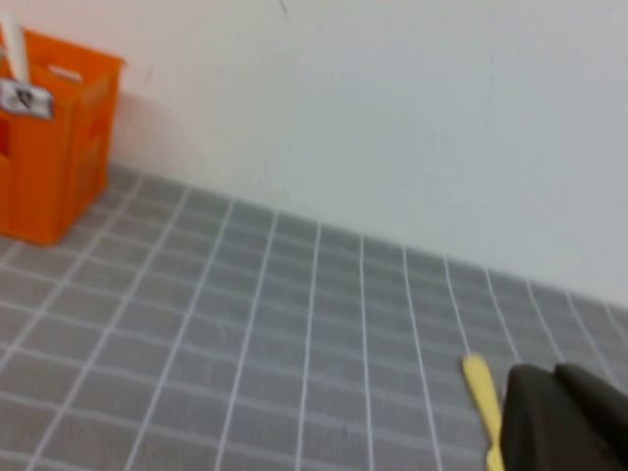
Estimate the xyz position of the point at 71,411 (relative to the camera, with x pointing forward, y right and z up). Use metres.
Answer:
(0.349, -0.140, -0.095)

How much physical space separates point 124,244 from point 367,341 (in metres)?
0.213

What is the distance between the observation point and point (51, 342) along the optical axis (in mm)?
386

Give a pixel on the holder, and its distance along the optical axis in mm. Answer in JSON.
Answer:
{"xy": [50, 168], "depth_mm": 419}

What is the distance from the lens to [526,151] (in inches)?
21.74

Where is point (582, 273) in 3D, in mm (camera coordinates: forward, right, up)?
(624, 281, -26)

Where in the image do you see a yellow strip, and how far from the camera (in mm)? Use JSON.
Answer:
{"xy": [482, 392], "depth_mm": 457}

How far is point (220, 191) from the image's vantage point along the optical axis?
595mm

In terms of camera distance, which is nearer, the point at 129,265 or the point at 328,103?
the point at 129,265

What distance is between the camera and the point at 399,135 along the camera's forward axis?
0.551 m

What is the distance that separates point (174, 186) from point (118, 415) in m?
0.277

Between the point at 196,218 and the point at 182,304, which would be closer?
the point at 182,304

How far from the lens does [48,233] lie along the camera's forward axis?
17.84 inches

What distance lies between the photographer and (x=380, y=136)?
1.811 feet

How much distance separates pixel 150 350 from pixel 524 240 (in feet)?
1.277

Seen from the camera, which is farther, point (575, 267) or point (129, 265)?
point (575, 267)

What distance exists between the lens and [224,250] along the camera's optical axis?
521 mm

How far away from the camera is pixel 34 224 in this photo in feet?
1.469

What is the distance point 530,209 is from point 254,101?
285mm
